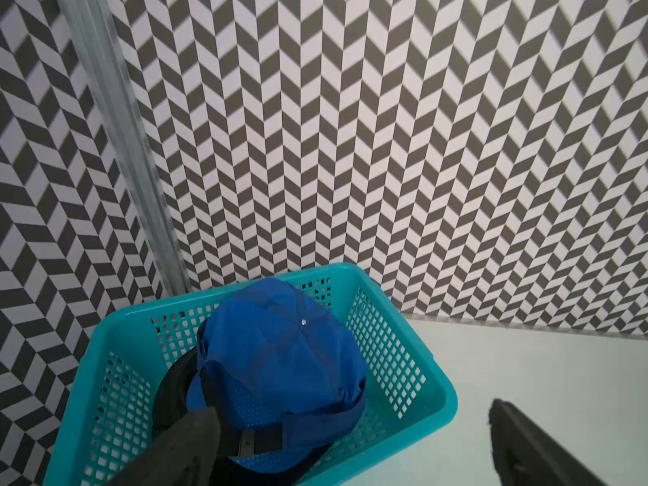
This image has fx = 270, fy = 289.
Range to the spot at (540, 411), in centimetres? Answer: Its depth is about 38.9 centimetres.
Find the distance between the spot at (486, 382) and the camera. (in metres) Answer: It's 0.424 metres away.
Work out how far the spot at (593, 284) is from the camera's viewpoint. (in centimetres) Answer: Roughly 47.5 centimetres from the viewpoint.
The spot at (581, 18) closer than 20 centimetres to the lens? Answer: no
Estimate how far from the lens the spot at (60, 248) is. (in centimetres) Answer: Maybe 31.0 centimetres.
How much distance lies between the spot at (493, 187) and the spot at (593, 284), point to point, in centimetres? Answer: They're about 27.3 centimetres apart.
